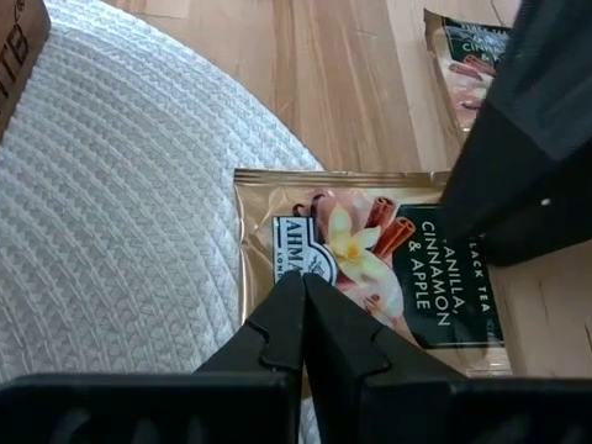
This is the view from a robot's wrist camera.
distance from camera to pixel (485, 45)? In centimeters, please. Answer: 16.1
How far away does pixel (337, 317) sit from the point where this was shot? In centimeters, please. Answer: 7.9
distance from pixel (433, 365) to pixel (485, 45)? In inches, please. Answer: 5.7
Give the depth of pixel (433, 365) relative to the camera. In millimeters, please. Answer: 62
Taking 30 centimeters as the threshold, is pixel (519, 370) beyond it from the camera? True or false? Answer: False
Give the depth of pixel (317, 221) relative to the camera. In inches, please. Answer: 4.5
